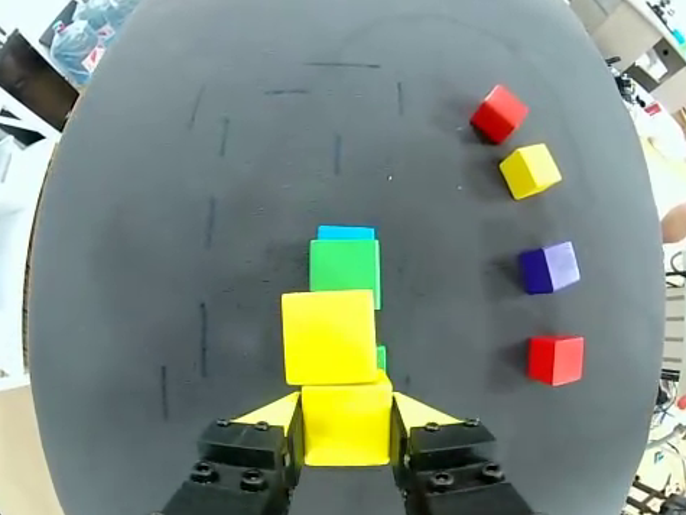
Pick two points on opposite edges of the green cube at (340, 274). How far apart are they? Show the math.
Actual size ≈ 2.9 cm
Endpoints: (309, 274), (379, 274)
Size in pixels = 379 − 309 = 70 px
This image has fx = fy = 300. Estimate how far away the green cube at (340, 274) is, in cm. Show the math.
Depth = focal length × actual size / size in pixels = 300 × 2.9 / 70 = 12.4 cm
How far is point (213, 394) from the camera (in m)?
0.175
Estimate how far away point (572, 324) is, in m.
0.191
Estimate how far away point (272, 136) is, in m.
0.194
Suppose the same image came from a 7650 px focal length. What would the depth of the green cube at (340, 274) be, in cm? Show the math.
Depth = focal length × actual size / size in pixels = 7650 × 2.9 / 70 = 316.9 cm
